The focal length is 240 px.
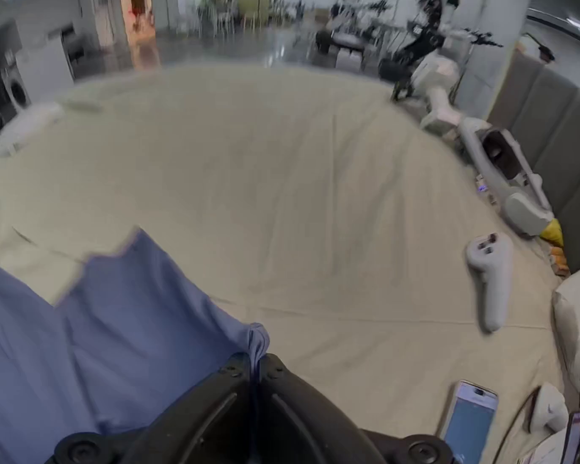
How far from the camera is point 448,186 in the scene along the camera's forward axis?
36.2cm

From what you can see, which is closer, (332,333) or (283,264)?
(332,333)

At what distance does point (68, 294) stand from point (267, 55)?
366.1 cm

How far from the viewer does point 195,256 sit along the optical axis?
0.228 meters

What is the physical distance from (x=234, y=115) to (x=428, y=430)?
0.529m

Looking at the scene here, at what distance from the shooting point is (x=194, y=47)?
3.321 meters

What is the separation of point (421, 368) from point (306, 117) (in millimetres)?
431

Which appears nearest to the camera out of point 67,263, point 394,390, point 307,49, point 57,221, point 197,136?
point 394,390

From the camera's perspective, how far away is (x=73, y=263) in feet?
0.655

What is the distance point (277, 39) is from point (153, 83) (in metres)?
4.761

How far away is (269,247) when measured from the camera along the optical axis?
245 mm

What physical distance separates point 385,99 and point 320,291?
0.615 meters

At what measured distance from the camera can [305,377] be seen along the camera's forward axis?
0.570 ft

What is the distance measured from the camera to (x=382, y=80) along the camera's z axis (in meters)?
1.981

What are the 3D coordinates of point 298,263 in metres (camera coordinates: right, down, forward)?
(0.009, 0.031, 0.237)

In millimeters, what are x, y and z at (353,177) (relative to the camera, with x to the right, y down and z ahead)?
(90, -78, 331)

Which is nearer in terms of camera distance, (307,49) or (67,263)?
(67,263)

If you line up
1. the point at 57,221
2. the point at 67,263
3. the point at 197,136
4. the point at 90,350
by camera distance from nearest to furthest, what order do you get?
the point at 90,350 → the point at 67,263 → the point at 57,221 → the point at 197,136

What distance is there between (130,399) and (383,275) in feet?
0.850

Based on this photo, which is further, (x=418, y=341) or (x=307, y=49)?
(x=307, y=49)

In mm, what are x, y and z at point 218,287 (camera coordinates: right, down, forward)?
(-66, 51, 212)

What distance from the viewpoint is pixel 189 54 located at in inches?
114.66

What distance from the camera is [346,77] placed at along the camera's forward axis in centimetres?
68.5
